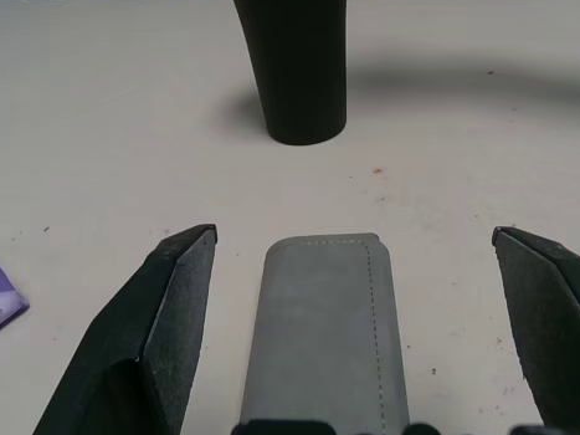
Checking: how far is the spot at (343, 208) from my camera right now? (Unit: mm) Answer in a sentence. The spot at (343, 208) has a depth from the camera of 286 millimeters.
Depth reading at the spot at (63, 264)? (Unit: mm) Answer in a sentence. The picture puts the spot at (63, 264) at a depth of 282 millimeters.
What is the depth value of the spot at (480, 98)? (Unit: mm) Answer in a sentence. The distance between the lens and the spot at (480, 98) is 364 millimeters.
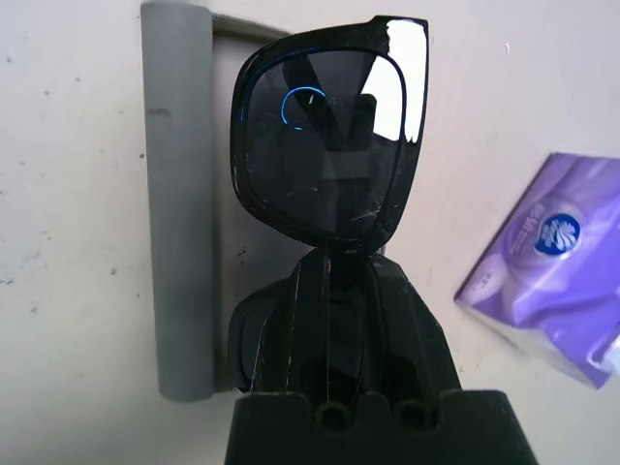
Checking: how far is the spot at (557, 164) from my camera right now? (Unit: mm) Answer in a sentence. The spot at (557, 164) has a depth from the camera of 243 millimeters.
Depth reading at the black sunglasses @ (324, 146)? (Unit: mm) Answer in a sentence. The picture puts the black sunglasses @ (324, 146) at a depth of 111 millimeters.
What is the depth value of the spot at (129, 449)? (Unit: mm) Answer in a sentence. The distance between the lens and the spot at (129, 449) is 181 millimeters.
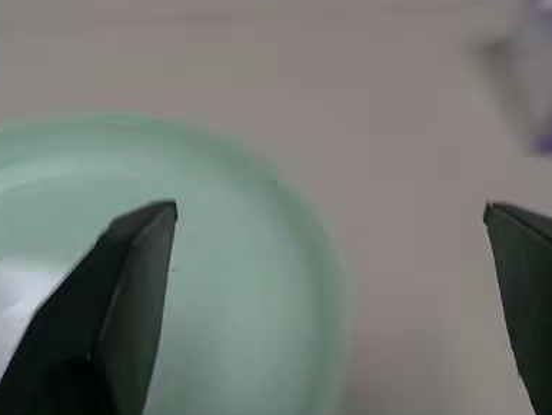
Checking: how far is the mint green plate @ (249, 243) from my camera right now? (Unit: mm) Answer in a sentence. The mint green plate @ (249, 243) has a depth from the camera of 248 millimeters.
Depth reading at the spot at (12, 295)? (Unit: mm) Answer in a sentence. The picture puts the spot at (12, 295) at a depth of 204 millimeters.
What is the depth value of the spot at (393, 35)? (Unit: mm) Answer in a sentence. The distance between the lens and the spot at (393, 35) is 391 millimeters.
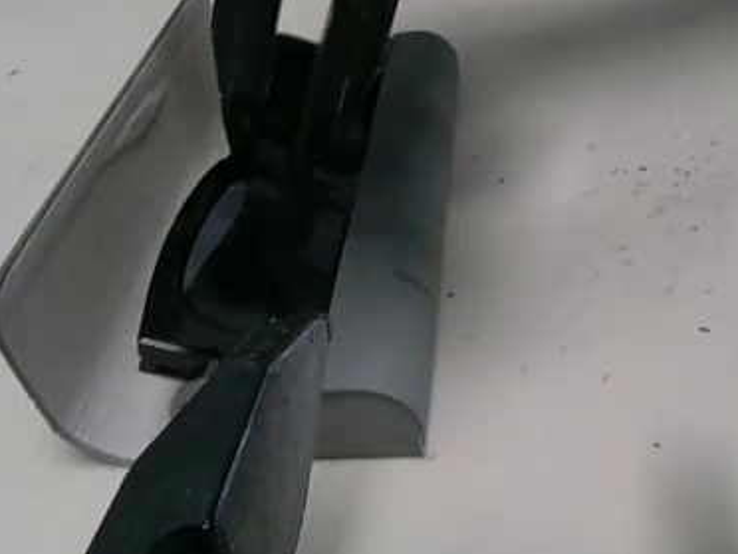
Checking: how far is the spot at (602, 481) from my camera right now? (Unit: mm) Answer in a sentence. The spot at (602, 481) has a depth from the camera of 160 millimeters.
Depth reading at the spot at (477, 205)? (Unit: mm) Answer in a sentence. The picture puts the spot at (477, 205) at a depth of 233 millimeters.
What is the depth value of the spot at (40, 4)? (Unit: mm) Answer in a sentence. The distance between the lens and the spot at (40, 4) is 422 millimeters.
